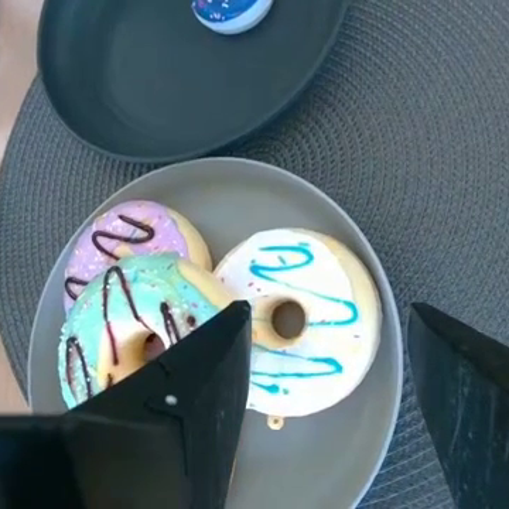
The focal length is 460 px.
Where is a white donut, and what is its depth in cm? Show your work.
Position in the image: (294, 325)
Opposite edges: (283, 229), (326, 408)
Size in the image = sqrt((326 - 283)^2 + (408 - 229)^2) = 184 px
Actual size: about 7.8 cm
Depth = focal length * actual size / size in the image = 460 * 7.8 / 184 = 19.5 cm
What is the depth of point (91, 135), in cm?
26.1
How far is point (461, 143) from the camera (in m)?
0.221
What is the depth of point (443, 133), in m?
0.225
